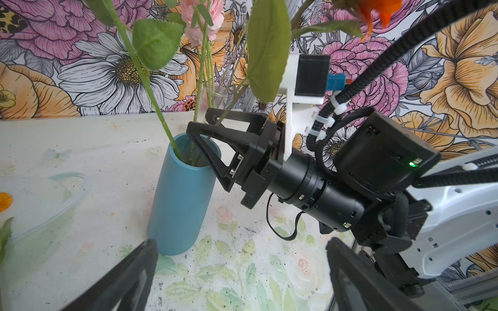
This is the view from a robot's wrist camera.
Input: Is the serrated green leaf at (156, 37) too broad to fit between fingers with a 6 cm opening?
Output: No.
Input: Where is the flower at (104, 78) relative to the blue vase in the image, left or right?
Output: Left.
Input: Which is it in the photo: is the blue vase up or down from the serrated green leaf?
Output: Down.
Input: Destination is the serrated green leaf. Moving the flower there: closer to the camera or farther from the camera?
Output: Closer.
